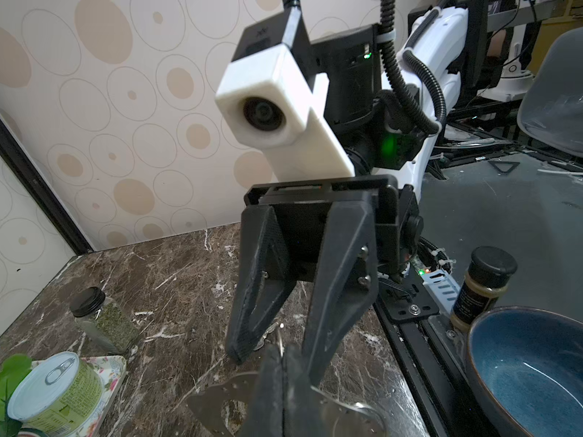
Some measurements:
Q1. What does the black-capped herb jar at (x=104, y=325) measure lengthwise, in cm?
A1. 11.4 centimetres.

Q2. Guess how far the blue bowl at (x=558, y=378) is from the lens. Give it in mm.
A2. 258 millimetres.

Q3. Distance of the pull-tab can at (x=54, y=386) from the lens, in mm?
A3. 302 millimetres.

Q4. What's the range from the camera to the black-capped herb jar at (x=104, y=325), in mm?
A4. 365 millimetres.

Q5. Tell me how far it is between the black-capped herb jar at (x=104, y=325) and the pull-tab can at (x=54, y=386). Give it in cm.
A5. 7.9 centimetres.

